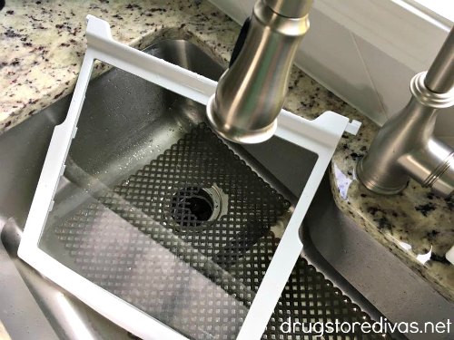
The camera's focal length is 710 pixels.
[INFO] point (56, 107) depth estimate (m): 1.3
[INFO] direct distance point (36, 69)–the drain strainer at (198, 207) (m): 0.4
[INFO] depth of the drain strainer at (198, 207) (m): 1.3
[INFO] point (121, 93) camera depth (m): 1.4
